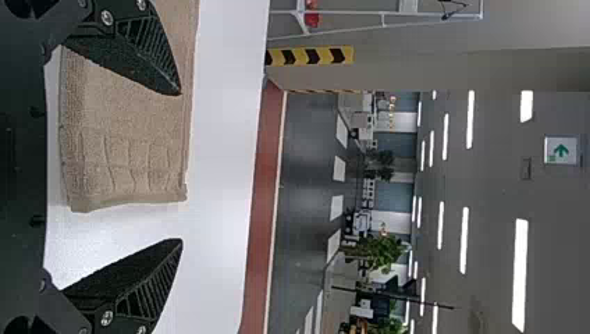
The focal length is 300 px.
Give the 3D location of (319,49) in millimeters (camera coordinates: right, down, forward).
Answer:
(148, -869, 2253)

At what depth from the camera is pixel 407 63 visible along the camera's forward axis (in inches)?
87.66

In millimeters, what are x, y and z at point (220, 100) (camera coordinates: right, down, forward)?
(-130, -106, 496)

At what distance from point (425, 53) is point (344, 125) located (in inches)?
234.68

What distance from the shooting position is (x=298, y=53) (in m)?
2.305

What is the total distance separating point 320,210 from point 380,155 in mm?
6801

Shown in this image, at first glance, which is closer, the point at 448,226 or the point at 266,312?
the point at 266,312

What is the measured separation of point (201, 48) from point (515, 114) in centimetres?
468.0

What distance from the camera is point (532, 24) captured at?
6.198 feet

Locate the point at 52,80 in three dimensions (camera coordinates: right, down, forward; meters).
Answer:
(-0.197, -0.068, 0.238)

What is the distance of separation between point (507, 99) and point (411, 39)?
315.0 centimetres

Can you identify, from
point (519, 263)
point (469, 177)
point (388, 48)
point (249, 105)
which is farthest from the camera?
point (469, 177)

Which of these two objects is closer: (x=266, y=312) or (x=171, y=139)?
(x=171, y=139)

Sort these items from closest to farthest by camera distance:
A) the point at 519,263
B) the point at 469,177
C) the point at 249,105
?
the point at 249,105 → the point at 519,263 → the point at 469,177

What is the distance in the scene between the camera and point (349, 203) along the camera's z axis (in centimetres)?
1004.9

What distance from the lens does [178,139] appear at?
1.239 ft

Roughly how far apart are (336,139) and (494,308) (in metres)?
4.154

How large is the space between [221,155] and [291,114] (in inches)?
127.80

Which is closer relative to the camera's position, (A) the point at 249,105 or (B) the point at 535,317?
(A) the point at 249,105

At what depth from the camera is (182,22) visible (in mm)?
379

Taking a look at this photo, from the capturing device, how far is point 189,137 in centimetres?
39.8

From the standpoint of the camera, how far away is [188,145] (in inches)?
15.61

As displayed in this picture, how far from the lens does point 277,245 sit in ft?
11.523
